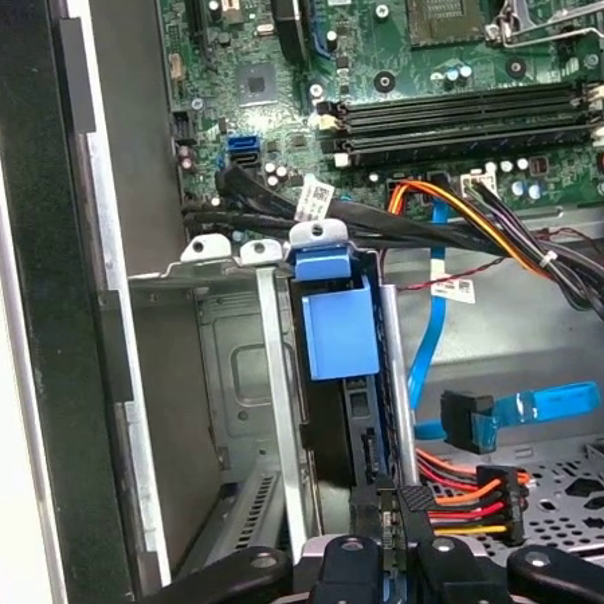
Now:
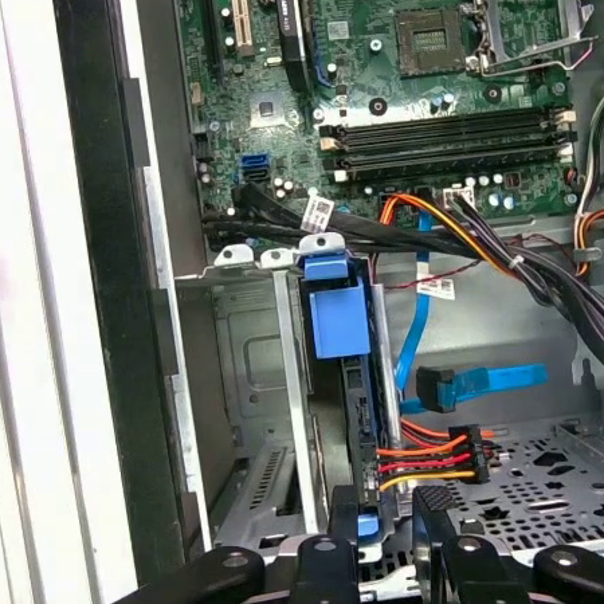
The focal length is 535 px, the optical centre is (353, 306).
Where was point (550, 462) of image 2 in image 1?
[586, 491]
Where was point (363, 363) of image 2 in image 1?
[369, 384]
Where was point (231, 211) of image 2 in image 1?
[216, 201]
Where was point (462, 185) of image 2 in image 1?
[482, 171]
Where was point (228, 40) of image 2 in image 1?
[212, 5]
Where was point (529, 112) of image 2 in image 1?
[557, 87]
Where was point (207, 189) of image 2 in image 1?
[188, 177]
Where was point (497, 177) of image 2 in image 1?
[521, 162]
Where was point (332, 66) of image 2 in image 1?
[332, 34]
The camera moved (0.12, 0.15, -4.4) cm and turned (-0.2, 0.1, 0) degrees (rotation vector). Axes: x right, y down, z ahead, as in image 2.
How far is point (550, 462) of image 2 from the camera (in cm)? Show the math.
Same point in image 1: (586, 491)
Lens distortion: small
Corrected for the turn = (586, 491) rotated by (0.2, -0.1, 0) degrees = (585, 489)
Parallax in x = 585 − 550 = 35 px
Pixels from centre = 585 − 353 = 232 px
Depth = (focal length × move right − pixels from centre × move ahead) / parallax = (535 × 0.12 − 232 × (-4.4)) / 35 = (64.2 − (-1020.8)) / 35 = 1085 / 35 = 31.0 cm
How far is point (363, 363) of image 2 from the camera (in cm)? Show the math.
Same point in image 1: (369, 384)
Lens distortion: small
Corrected for the turn = (369, 384) rotated by (0.2, -0.1, 0) degrees = (368, 382)
Parallax in y = 382 − 363 = 19 px
Pixels from centre = 382 − 306 = 76 px
Depth = (focal length × move down − pixels from centre × move ahead) / parallax = (535 × 0.15 − 76 × (-4.4)) / 19 = (80.25 − (-334.4)) / 19 = 414.65 / 19 = 21.8 cm
